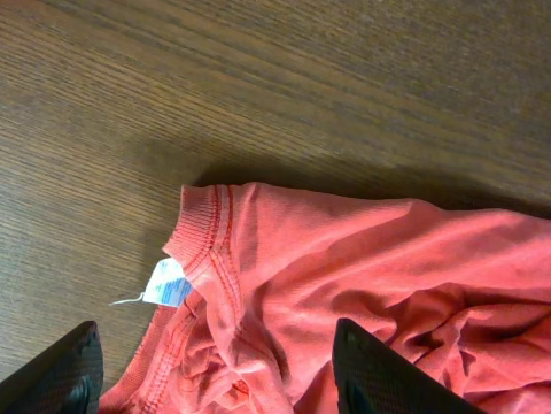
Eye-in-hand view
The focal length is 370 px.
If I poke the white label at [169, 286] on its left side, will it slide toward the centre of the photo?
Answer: yes
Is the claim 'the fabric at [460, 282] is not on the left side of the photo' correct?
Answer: yes
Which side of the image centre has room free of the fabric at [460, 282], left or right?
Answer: left
